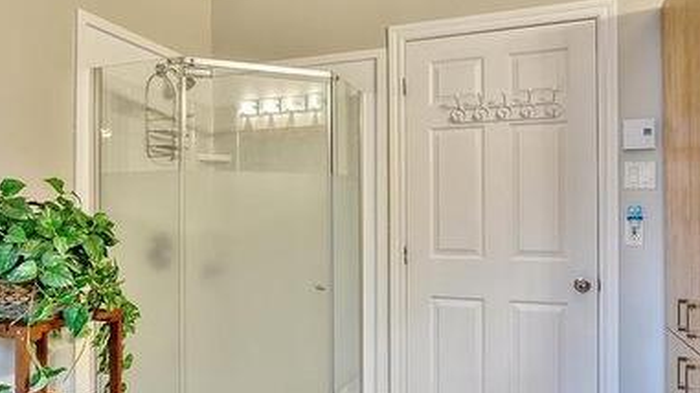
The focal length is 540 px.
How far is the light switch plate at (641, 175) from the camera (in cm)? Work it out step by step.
Edge pixels: (622, 175), (656, 175)
Actual size ~ 13.7 cm
Size in the image = 656 - 622 = 34 px
Distance = focal length * actual size / size in the image = 540 * 13.7 / 34 = 217.6 cm
